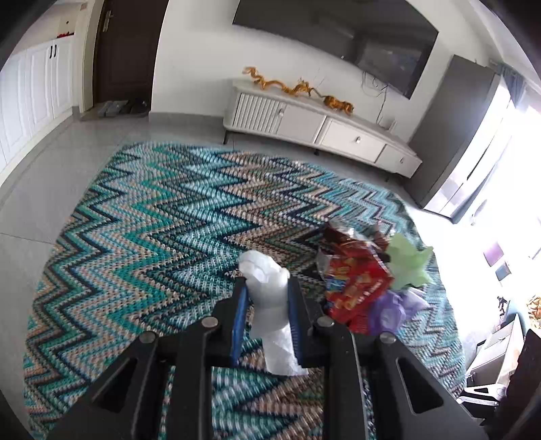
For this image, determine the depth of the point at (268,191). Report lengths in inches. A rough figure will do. 11 in
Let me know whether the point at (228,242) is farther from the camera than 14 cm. yes
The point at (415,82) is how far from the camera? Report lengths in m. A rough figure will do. 1.13 m
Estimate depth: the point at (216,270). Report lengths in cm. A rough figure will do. 19 cm
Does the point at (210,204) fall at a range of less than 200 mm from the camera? no
